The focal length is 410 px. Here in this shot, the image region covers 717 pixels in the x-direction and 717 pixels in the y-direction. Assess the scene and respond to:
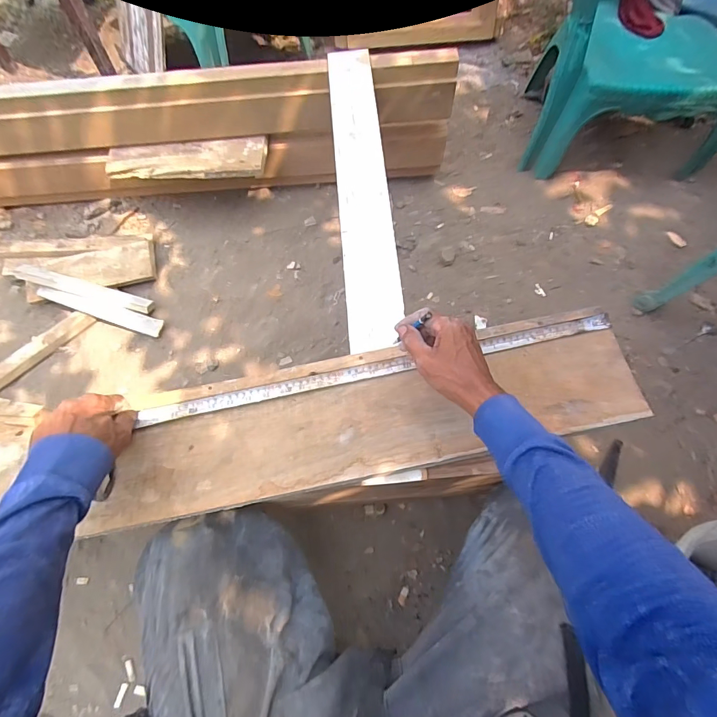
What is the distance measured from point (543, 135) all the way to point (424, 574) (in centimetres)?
103.2

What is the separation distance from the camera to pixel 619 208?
3.416 feet

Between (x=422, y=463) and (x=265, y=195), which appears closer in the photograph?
(x=422, y=463)

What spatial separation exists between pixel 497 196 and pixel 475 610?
0.960 m

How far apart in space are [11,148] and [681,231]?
1.574 meters

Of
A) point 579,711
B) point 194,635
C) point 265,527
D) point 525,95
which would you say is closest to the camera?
point 579,711

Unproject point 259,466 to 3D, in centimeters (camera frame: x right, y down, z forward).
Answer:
(-12.9, 14.0, 53.2)

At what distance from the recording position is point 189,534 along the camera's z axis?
0.537 meters

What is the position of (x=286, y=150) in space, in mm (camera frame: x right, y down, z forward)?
(-178, -515, 1015)

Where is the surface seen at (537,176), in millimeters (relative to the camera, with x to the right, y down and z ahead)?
(474, -481, 1082)

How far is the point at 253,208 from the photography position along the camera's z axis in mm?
1072

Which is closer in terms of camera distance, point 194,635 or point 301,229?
point 194,635

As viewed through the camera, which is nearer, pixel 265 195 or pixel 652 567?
pixel 652 567

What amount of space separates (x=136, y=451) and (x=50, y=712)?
0.499 metres

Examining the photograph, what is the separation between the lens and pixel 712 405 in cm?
85.5

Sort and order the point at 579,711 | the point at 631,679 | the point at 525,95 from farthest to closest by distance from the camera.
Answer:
the point at 525,95
the point at 579,711
the point at 631,679

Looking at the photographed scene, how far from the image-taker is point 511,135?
3.767 ft

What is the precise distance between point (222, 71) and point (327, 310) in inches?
21.12

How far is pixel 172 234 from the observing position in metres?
1.039

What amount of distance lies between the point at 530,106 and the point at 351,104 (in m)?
0.685

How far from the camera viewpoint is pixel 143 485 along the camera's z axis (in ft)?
1.736

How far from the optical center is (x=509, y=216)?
105.4cm

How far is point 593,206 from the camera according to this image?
105.3cm
